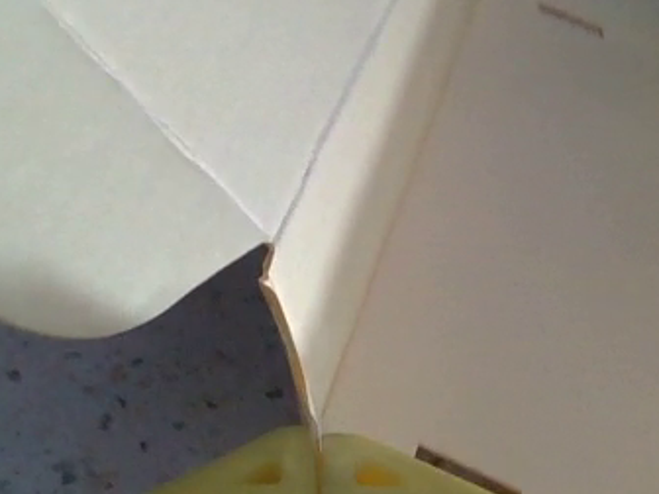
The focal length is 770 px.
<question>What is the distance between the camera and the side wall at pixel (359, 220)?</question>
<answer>14.5 centimeters</answer>
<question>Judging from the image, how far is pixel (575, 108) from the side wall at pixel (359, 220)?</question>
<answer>8.6 centimeters</answer>
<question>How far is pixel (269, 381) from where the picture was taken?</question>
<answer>14.9 centimeters</answer>
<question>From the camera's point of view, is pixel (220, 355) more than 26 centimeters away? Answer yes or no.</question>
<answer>no</answer>
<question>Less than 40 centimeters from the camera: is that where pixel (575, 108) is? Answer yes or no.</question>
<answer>yes</answer>
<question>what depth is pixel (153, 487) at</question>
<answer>13.5 centimeters</answer>
